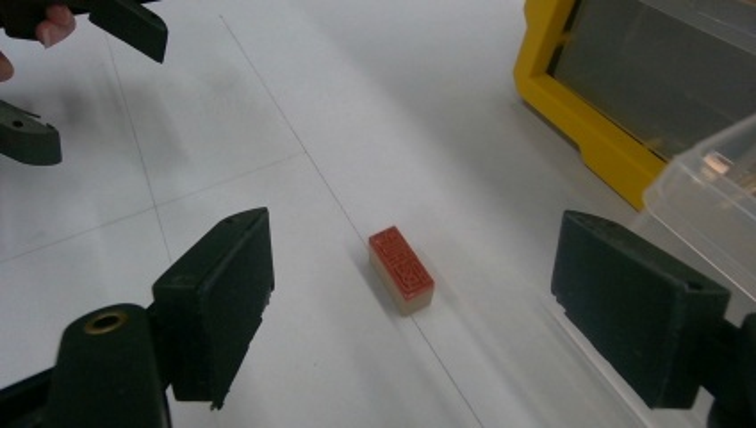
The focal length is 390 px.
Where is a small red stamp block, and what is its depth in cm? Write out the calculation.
Location: (394, 261)
Opposite edges: (378, 232), (422, 305)
Size in the image = √((422 − 378)² + (305 − 232)²) = 85 px
Physical size ≈ 3.9 cm
Depth = focal length × physical size ÷ size in the image = 390 × 3.9 ÷ 85 = 17.9 cm
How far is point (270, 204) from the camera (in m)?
0.221
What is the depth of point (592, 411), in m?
0.160
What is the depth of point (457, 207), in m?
0.223
